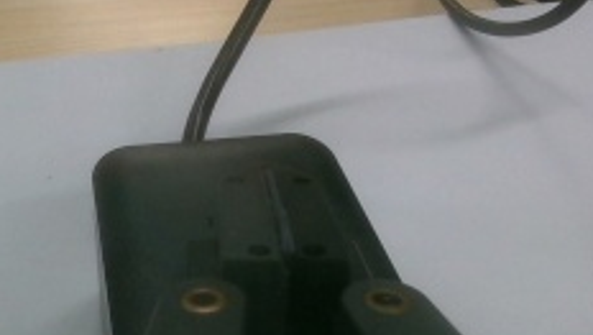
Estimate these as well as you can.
Can you measure the point at 180,190 to the point at 433,24? 244 millimeters.
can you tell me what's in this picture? a black, rounded rectangular device with a dark cable coming out of it sits on a pale surface, with a strip of light wood at the top and dark gripper parts with brass-colored rings at the bottom.
Determine whether the point at 320,108 is positioned farther from the camera than the point at 180,190. Yes.
Which one is closer up, the point at 387,49 or the point at 331,187? The point at 331,187.
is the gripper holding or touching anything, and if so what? can't tell for sure, but it's right over a black device with a cable
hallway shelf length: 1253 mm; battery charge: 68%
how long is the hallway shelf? 1253 mm
What's the camera depth reading for the point at 433,24? 324 millimeters.
